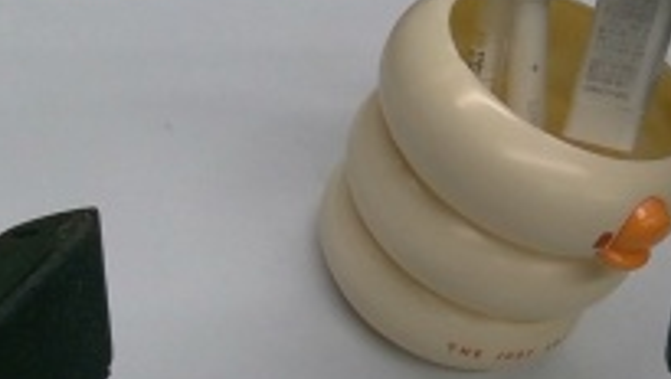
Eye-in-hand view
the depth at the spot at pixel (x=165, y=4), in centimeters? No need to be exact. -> I'd say 34 cm.
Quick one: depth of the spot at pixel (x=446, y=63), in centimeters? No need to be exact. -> It's 19 cm away.
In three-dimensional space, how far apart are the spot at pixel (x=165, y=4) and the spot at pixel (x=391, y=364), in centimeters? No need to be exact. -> It's about 20 cm.
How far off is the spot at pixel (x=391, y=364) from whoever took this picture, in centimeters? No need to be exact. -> Close to 24 cm.
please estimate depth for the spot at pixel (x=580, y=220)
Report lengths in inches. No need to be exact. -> Depth: 7 in.
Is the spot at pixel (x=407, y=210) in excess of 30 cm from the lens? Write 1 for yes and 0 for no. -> 0
